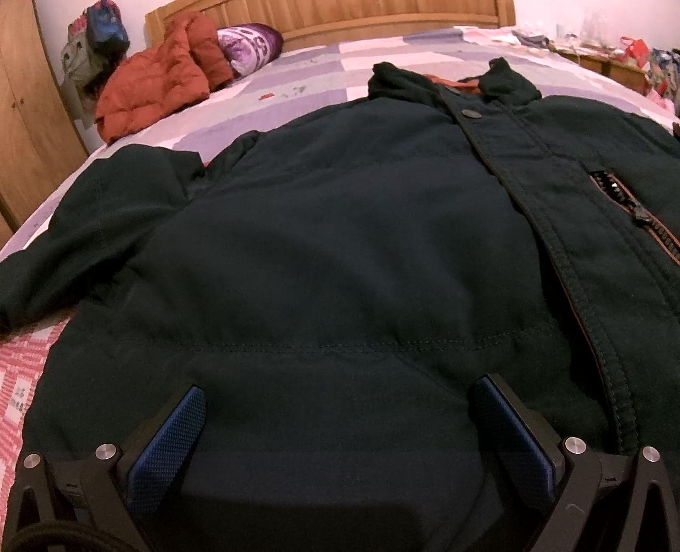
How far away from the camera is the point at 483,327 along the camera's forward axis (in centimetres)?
10.3

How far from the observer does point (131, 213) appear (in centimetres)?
14.6

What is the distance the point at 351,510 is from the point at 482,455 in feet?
0.16

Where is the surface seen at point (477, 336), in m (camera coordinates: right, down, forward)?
(0.061, 0.024, 0.102)

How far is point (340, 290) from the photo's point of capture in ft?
0.39

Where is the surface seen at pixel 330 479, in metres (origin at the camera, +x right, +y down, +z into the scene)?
(-0.001, 0.066, 0.073)

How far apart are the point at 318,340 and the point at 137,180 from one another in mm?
186

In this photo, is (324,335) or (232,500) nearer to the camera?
(232,500)

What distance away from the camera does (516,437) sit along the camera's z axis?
60mm

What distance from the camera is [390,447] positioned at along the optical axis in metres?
0.08

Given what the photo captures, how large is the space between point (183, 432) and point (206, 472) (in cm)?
1.7

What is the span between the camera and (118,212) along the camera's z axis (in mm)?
142

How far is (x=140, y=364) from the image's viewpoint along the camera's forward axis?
11.1 centimetres

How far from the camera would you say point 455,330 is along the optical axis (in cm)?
10.4

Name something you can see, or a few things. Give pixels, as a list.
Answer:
- black cable (47,536)

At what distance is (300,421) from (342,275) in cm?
6.3

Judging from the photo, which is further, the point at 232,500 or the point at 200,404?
the point at 200,404
